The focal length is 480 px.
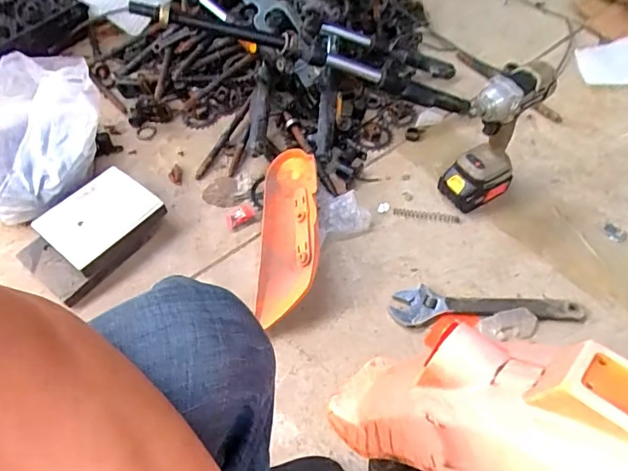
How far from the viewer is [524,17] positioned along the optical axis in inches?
50.83

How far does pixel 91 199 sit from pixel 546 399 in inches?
31.38

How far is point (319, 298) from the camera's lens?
812mm

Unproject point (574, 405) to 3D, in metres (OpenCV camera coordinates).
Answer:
(0.159, 0.104, 0.305)

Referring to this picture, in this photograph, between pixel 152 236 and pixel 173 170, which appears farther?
pixel 173 170

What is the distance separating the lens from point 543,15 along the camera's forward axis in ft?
4.271

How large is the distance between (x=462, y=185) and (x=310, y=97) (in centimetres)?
37.7

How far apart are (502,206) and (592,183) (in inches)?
7.46

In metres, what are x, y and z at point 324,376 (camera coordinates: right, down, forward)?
(0.015, 0.211, 0.722)

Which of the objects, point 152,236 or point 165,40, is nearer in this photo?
point 152,236

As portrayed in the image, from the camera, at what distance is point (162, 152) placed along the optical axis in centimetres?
102.8

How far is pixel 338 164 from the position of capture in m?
0.950

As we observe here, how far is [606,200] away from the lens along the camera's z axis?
0.916 metres

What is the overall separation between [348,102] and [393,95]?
96 mm

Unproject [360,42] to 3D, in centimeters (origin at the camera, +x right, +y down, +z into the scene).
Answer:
(9.9, -41.7, 104.8)

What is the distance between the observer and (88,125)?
0.923 m

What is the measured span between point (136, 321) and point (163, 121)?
0.869m

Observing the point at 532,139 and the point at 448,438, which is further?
the point at 532,139

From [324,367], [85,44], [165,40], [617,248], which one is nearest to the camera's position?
[324,367]

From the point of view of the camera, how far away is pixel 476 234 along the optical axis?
86.3cm

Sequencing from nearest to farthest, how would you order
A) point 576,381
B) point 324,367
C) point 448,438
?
1. point 576,381
2. point 448,438
3. point 324,367

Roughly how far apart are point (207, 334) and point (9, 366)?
101 mm

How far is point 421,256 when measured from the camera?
83.5 centimetres
